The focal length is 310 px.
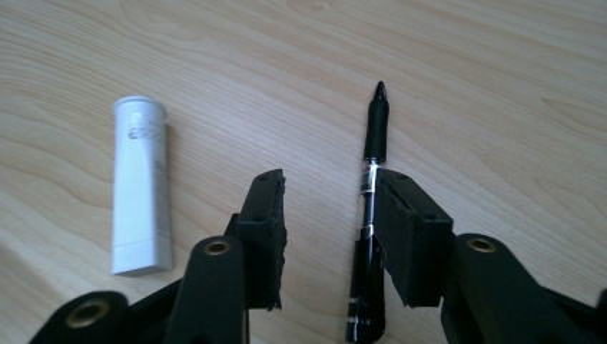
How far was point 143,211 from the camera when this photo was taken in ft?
0.453

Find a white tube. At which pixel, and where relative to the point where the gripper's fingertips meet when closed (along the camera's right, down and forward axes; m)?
(142, 188), offset (-0.083, -0.001, 0.030)

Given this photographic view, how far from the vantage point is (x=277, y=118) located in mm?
181

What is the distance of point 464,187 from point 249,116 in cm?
12.4

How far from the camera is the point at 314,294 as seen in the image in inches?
5.54

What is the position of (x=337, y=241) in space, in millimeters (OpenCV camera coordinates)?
(17, 33, 151)

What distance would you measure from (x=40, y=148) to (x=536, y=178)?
27.4 centimetres

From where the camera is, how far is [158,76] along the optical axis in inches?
7.79

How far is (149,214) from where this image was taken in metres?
0.138

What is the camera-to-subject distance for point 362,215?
6.03 inches

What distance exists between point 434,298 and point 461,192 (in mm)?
98

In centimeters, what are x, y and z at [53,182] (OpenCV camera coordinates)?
(-13.5, 0.5, 16.8)

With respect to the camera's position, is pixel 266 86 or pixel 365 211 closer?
pixel 365 211

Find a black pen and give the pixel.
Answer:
(371, 208)

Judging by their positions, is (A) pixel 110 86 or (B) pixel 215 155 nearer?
(B) pixel 215 155

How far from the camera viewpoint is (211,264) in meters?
0.064

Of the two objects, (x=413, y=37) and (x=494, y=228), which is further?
(x=413, y=37)

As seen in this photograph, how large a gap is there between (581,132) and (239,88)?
19.8 cm

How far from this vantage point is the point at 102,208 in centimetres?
16.1
